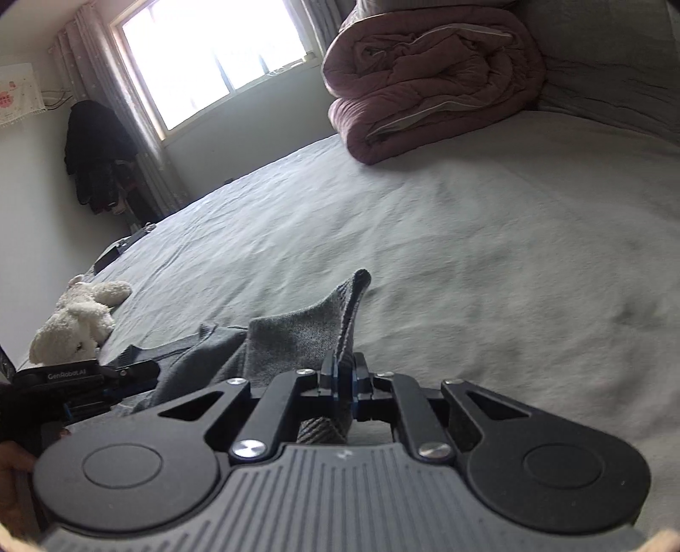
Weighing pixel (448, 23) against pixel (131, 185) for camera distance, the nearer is pixel (448, 23).
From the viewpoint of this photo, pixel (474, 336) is 18 centimeters away.
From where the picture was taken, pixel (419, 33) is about 47 centimeters away.
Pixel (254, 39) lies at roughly 176 centimeters from the camera.
